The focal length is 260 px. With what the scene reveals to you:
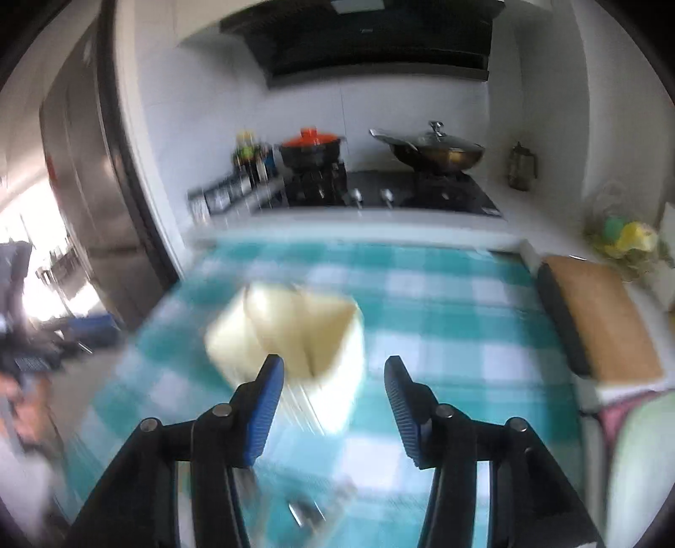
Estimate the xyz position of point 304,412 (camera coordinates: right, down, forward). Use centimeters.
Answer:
(-3.1, 13.0, 25.8)

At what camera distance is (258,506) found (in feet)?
0.725

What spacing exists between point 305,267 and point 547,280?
52.8cm

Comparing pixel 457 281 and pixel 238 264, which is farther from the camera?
pixel 238 264

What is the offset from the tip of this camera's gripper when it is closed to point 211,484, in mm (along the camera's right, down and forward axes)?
(-31, 11, -84)

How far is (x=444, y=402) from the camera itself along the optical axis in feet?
0.997

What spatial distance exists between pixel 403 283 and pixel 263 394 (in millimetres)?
452

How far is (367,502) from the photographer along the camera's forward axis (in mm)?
219

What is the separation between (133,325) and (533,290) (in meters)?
1.949

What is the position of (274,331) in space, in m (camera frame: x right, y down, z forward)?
(-0.080, 0.054, 0.341)

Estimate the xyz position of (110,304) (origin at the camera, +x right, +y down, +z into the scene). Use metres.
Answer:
(-1.516, 0.086, 1.283)

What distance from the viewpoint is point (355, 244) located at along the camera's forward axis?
0.637m

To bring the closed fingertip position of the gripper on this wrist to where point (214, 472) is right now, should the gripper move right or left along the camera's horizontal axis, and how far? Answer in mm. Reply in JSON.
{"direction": "left", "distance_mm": 31}

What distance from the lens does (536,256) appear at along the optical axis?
0.434m

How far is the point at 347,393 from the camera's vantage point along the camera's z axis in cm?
28.1

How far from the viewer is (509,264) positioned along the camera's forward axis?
0.505 metres

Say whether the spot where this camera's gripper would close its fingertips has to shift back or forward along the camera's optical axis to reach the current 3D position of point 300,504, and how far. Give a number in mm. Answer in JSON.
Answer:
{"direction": "forward", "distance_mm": 84}

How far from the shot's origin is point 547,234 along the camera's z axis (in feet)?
1.610

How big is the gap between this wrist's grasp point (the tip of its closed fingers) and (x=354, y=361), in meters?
0.159

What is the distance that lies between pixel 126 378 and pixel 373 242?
645 millimetres

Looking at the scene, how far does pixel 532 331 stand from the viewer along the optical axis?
357 mm

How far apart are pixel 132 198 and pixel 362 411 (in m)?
0.907

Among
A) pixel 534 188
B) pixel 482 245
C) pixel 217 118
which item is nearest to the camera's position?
pixel 482 245

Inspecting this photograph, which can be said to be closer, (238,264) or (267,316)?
(267,316)

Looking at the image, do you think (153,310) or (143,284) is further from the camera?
(153,310)

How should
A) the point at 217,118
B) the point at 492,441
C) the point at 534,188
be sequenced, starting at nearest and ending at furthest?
the point at 492,441, the point at 534,188, the point at 217,118

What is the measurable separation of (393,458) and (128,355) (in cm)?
55.3
